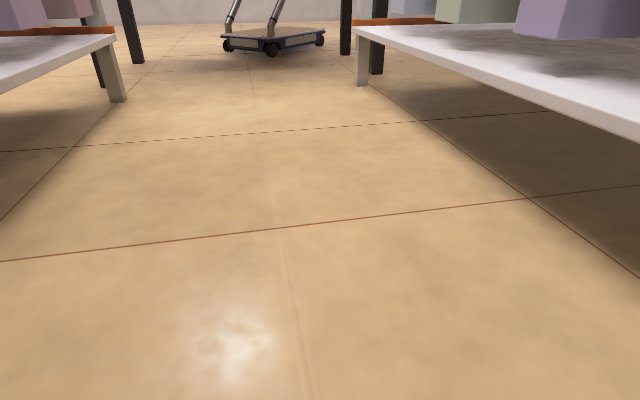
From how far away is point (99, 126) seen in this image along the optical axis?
4.422 feet

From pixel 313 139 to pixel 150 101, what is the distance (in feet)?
2.901

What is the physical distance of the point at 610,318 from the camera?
1.838ft

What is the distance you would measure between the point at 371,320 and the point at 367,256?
0.154m

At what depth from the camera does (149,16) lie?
16.121ft

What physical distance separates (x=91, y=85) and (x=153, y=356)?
6.218 feet

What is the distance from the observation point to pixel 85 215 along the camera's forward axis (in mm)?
822

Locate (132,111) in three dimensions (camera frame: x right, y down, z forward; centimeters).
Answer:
(-77.7, -36.7, 150.9)

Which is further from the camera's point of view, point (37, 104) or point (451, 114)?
point (37, 104)

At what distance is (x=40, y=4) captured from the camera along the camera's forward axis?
3.377 ft

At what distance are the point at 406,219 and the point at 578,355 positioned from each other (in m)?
0.382

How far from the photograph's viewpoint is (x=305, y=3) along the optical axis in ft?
17.110

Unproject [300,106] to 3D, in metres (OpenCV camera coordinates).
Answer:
(-0.083, -0.400, 1.559)

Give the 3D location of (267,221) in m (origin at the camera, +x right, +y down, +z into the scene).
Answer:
(-0.115, 0.047, 0.797)

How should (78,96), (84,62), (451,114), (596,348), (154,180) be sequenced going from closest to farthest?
(596,348) < (154,180) < (451,114) < (78,96) < (84,62)

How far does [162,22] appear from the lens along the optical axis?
16.332 feet

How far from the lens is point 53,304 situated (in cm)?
59.1

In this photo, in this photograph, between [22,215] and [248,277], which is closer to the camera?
[248,277]

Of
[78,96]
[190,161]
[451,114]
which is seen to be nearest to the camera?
[190,161]

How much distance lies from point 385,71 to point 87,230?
186.8cm

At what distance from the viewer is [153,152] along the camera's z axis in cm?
113.3

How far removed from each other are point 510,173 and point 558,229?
0.872ft
